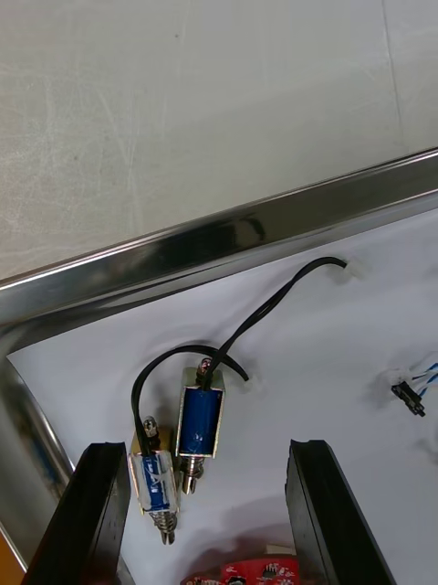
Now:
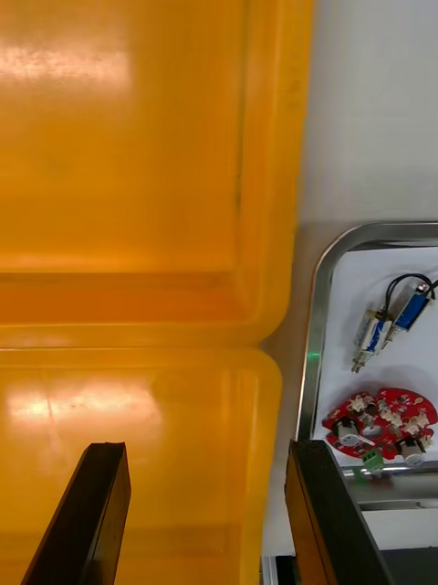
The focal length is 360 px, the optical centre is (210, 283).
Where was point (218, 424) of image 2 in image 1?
out of view
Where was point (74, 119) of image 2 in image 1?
out of view
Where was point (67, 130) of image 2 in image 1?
out of view
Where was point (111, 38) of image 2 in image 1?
out of view
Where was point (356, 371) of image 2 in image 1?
[170, 540]
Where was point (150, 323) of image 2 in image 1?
out of view
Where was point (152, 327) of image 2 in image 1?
out of view
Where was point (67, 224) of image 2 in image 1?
out of view
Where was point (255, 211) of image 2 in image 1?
out of view
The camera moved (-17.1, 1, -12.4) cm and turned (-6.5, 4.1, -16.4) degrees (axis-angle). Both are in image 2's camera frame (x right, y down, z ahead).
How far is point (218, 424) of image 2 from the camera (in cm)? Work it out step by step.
In image 1: out of view, so can't triangulate
Depth by eye ≈ 30.4 cm
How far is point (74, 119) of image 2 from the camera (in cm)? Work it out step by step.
In image 1: out of view, so can't triangulate
Depth by eye ≈ 21.3 cm
